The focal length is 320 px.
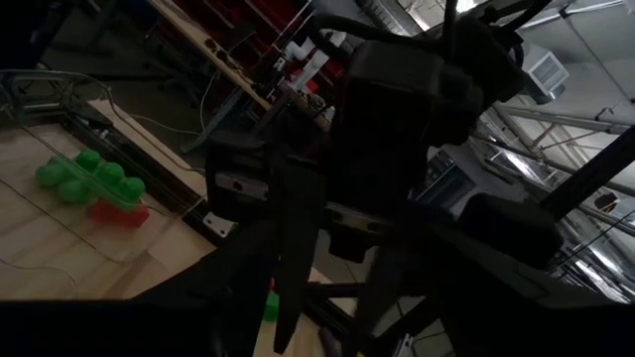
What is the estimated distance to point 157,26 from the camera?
3.30 m

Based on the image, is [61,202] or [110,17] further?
[110,17]

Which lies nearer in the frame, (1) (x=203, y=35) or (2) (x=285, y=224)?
(2) (x=285, y=224)

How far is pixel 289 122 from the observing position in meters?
2.58

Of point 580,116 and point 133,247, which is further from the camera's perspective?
point 580,116

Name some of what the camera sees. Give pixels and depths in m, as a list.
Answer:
- long green block [89, 178]: 0.414 m
- red block [120, 214]: 0.434 m

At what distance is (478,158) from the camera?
446.8cm

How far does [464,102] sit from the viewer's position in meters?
0.15

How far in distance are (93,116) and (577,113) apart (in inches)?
180.15

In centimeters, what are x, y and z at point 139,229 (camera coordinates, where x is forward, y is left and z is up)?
(47.4, 26.8, -7.1)

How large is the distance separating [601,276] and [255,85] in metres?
4.46

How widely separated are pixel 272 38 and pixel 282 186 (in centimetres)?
361.9

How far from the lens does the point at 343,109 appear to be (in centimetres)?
16.1

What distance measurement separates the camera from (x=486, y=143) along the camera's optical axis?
4.44m

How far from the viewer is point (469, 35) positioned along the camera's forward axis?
18.8 cm

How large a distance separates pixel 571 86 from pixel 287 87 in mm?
3163

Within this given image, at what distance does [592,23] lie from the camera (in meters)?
2.77

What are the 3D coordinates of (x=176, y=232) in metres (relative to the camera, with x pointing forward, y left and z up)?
(0.527, 0.237, -0.084)
